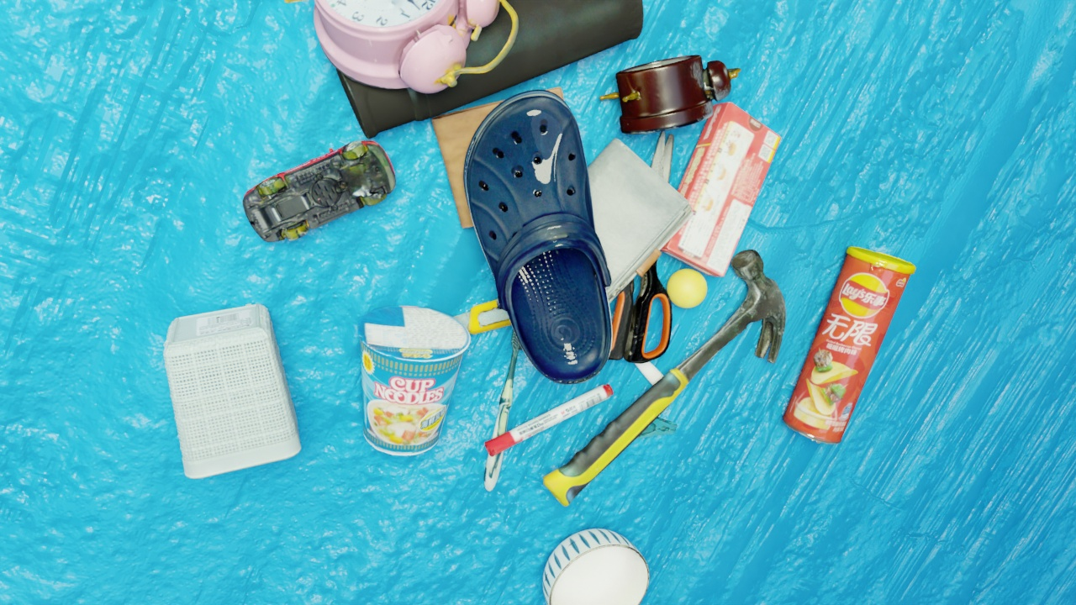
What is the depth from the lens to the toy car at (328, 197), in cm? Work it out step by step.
Opposite edges: (249, 223), (390, 161)
Real span parallel to the image plane ≈ 12.4 cm
Span in pixels = √((390 - 249)² + (223 - 161)²) = 154 px
Focal length ≈ 770 px
Distance from the camera = focal length · real span / span in pixels = 770 · 12.4 / 154 = 62.0 cm
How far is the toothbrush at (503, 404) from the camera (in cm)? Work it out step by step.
Opposite edges: (520, 343), (488, 490)
Real span parallel to the image plane ≈ 15.0 cm
Span in pixels = √((520 - 488)² + (490 - 343)²) = 150 px
Distance from the camera = focal length · real span / span in pixels = 770 · 15.0 / 150 = 77.0 cm
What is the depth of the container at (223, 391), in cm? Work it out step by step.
Opposite edges: (215, 310), (244, 468)
Real span parallel to the image plane ≈ 13.1 cm
Span in pixels = √((244 - 215)² + (468 - 310)²) = 161 px
Distance from the camera = focal length · real span / span in pixels = 770 · 13.1 / 161 = 62.7 cm
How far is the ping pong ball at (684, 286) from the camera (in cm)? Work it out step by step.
Opposite edges: (666, 288), (707, 288)
Real span parallel to the image plane ≈ 4.2 cm
Span in pixels = 707 - 666 = 41 px
Distance from the camera = focal length · real span / span in pixels = 770 · 4.2 / 41 = 78.9 cm
